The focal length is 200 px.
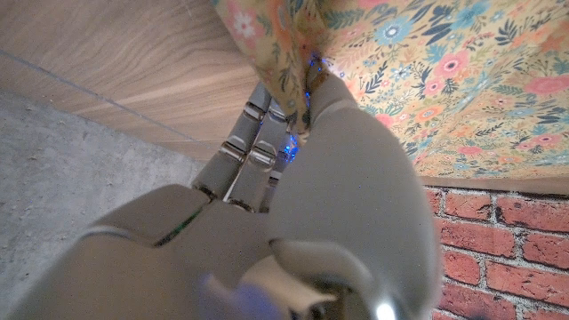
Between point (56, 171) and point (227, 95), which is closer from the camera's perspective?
point (227, 95)

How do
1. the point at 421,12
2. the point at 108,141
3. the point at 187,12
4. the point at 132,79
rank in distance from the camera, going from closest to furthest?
the point at 421,12 → the point at 187,12 → the point at 132,79 → the point at 108,141

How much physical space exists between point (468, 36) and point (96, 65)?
1.252 ft

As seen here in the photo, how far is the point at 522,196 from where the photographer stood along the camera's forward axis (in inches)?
18.10

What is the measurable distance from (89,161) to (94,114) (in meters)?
0.136

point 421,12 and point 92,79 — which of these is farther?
point 92,79

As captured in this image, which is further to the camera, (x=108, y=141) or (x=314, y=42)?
(x=108, y=141)

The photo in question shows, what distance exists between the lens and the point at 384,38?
12.0 cm

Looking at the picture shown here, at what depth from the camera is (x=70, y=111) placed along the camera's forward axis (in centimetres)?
46.1

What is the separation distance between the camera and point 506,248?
45.1 centimetres

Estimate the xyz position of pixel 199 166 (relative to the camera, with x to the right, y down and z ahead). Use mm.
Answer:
(-358, -1, 797)

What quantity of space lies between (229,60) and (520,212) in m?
0.675

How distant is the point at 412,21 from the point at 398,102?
5.5 centimetres

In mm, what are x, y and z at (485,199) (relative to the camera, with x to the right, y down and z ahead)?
(486, 74, 486)

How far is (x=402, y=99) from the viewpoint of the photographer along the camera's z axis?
0.152 metres

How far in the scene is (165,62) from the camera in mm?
225

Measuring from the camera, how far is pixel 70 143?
1.574 ft

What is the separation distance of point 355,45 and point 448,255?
58.1 cm

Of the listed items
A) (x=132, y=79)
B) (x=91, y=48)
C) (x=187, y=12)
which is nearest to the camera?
(x=187, y=12)

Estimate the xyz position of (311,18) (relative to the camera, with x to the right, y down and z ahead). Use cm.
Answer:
(1.3, -7.7, 11.1)

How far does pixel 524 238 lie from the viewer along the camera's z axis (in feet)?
1.453

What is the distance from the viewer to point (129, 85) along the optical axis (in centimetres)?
29.1

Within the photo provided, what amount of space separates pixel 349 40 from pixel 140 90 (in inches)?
12.47
